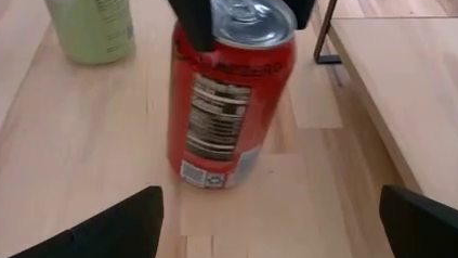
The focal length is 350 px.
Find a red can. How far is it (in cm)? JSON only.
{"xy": [227, 80], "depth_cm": 16.5}
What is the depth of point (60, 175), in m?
0.245
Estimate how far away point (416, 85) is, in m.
0.271
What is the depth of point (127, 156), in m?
0.260
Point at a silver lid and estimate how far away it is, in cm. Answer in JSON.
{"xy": [253, 20], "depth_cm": 17.0}
